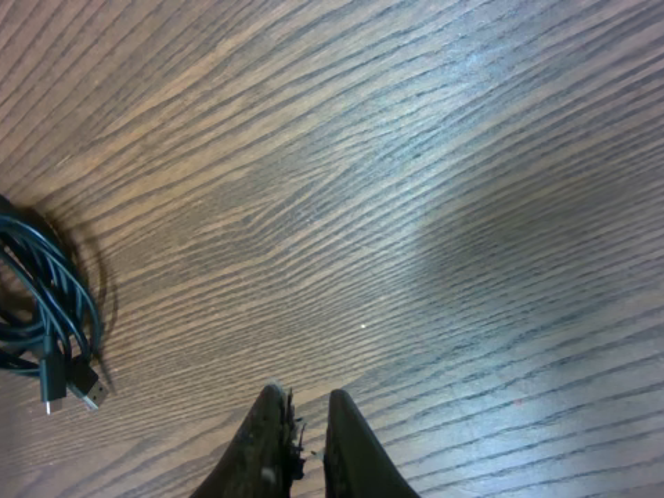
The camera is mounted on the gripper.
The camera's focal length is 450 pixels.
direct distance the surface at (403, 28)–the surface at (523, 354) ... 14.1 cm.
the surface at (108, 115) depth value ... 22.2 cm.
measured distance the surface at (38, 289) to the surface at (562, 323) ... 26.7 cm.
the surface at (562, 323) camera range ... 18.3 cm.
viewer distance to the surface at (403, 28) ... 17.3 cm.
